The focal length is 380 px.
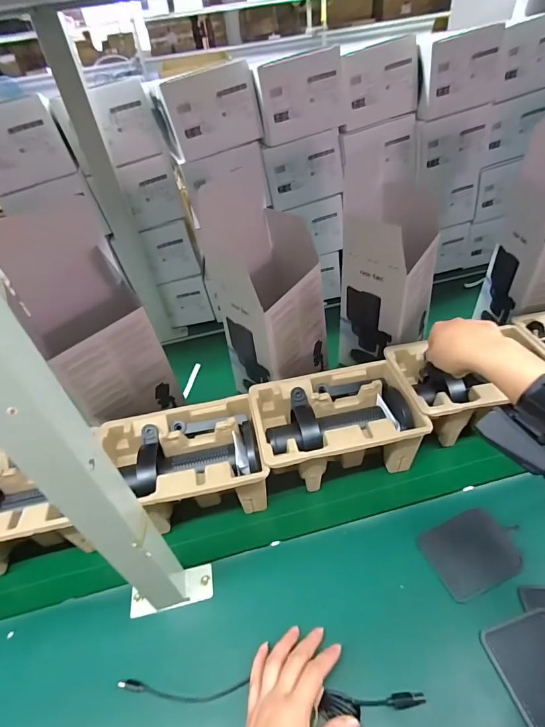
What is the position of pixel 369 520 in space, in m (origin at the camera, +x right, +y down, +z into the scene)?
(0.130, 0.210, 0.505)

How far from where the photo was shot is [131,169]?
674 mm

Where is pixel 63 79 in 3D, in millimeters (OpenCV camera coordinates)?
(-303, -411, 545)

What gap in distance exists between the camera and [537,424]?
1.154ft

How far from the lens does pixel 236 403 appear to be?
0.566 meters

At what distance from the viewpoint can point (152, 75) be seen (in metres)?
0.630

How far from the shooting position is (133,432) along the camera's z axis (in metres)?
0.545

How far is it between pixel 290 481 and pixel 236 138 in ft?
1.907

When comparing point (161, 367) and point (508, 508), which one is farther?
point (161, 367)

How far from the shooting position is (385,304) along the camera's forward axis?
0.596m

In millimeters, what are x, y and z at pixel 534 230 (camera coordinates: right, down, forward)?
(414, -210, 595)

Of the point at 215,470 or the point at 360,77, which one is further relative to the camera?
the point at 360,77

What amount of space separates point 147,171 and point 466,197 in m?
0.672

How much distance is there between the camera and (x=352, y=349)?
70.9cm

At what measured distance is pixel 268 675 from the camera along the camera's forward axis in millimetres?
372

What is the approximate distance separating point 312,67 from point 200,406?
0.576 meters

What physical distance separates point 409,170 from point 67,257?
2.324 feet

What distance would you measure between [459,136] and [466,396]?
0.538m

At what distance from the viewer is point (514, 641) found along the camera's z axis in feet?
1.289

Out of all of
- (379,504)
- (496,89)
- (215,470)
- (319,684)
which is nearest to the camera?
(319,684)

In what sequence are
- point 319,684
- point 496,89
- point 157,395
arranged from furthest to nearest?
point 496,89 → point 157,395 → point 319,684

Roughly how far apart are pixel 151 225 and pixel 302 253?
1.077 ft
